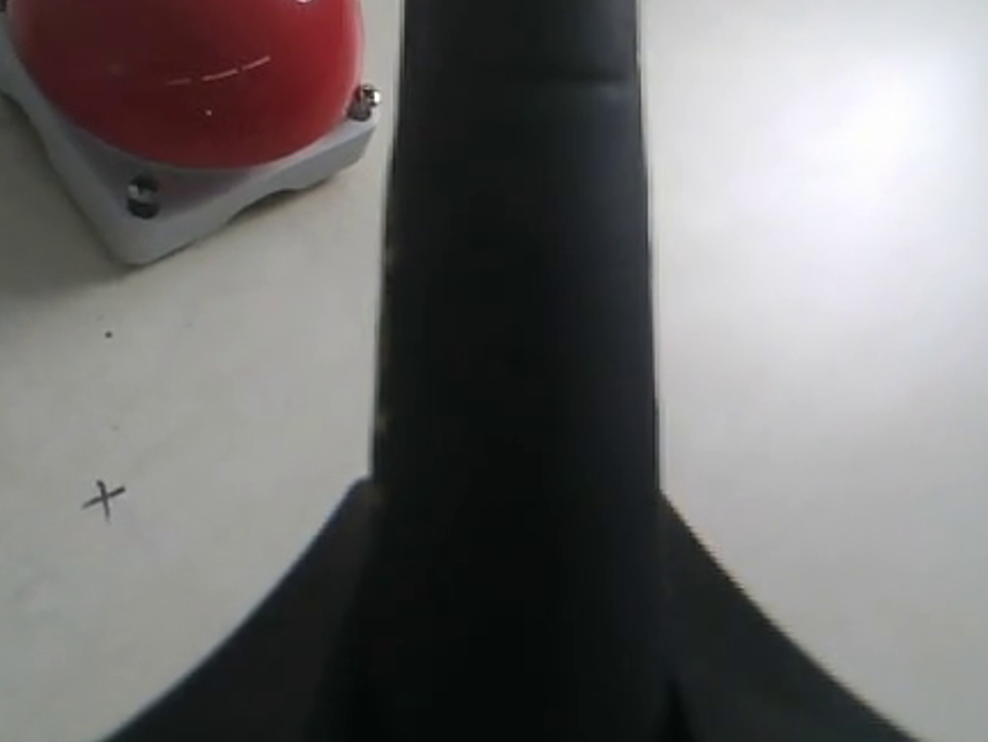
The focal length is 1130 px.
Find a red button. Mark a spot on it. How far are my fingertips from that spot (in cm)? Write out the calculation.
Where the fingertips would meet: pixel (516, 555), depth ~ 12.0 cm
Red button: pixel (187, 19), depth ~ 27.5 cm
Forward = object depth - fingertip depth = 27.5 - 12.0 = 15.5 cm
Right of the fingertips ~ -7.8 cm
Down from the fingertips ~ -8.9 cm
Distance = sqrt(forward**2 + right**2 + down**2) = sqrt(15.5**2 + (-7.8)**2 + (-8.9)**2) = 19.5 cm
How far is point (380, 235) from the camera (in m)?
0.347
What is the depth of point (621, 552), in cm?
7.5
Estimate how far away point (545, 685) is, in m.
0.072
